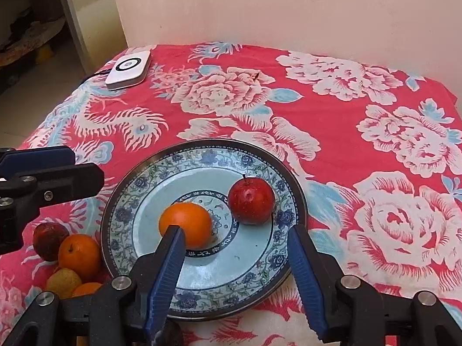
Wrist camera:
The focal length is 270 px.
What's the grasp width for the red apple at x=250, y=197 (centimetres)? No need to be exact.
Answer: 3 centimetres
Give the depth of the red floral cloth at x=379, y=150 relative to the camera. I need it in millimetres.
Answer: 230 millimetres
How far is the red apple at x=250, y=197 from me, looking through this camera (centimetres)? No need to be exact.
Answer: 17 centimetres
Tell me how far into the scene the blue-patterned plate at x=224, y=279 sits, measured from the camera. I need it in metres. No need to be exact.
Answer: 0.16 metres
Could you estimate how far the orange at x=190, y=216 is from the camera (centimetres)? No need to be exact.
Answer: 16 centimetres
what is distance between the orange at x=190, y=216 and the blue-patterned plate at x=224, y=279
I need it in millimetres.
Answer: 46 millimetres
